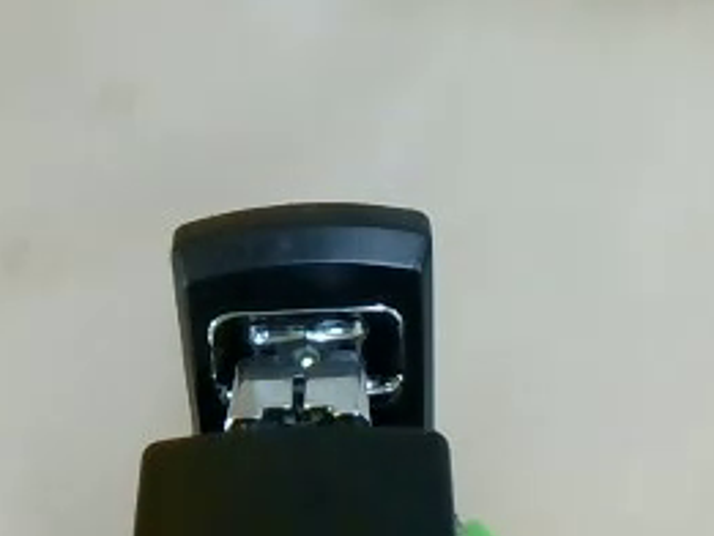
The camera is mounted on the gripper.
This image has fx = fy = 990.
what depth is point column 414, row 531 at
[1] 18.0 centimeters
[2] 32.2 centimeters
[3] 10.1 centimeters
[3] 10.1 centimeters
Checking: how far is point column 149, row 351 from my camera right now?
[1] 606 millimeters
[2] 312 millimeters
[2] 312 millimeters
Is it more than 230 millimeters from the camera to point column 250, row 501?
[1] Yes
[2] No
[2] No
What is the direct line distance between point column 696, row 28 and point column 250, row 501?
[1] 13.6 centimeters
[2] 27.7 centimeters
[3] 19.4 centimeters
[2] 27.7 centimeters
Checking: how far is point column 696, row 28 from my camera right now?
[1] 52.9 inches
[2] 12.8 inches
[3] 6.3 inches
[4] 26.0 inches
[2] 12.8 inches
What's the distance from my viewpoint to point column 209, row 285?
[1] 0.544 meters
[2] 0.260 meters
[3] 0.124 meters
[3] 0.124 meters
